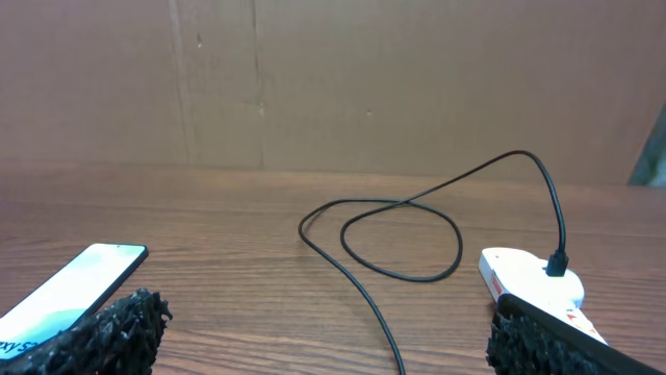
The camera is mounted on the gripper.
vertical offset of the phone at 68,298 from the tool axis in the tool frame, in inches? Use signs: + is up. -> -6.6
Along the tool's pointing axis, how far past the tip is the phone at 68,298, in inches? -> 7.2
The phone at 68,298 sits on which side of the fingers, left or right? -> left
